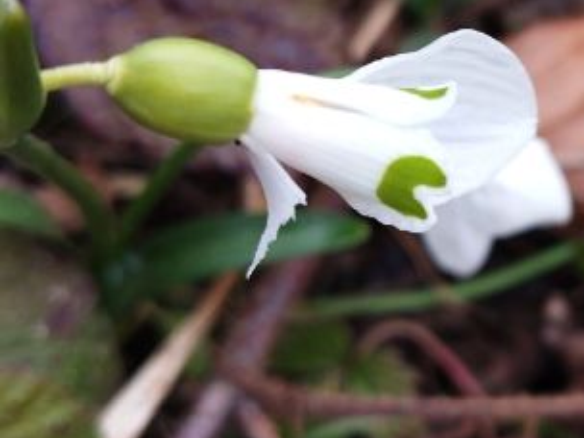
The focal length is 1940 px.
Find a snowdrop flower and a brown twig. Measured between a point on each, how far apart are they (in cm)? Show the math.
Snowdrop flower: at (344, 120), depth ≈ 13.8 cm
Brown twig: at (533, 406), depth ≈ 17.2 cm
Difference across the image ≈ 2.8 cm
Depth difference = 17.2 - 13.8 = 3.4 cm
Straight-line distance = sqrt(difference across the image^2 + depth difference^2) = sqrt(2.8^2 + 3.4^2) = 4.4 cm
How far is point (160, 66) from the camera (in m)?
0.14
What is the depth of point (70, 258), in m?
0.17
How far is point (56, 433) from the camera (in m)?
0.15
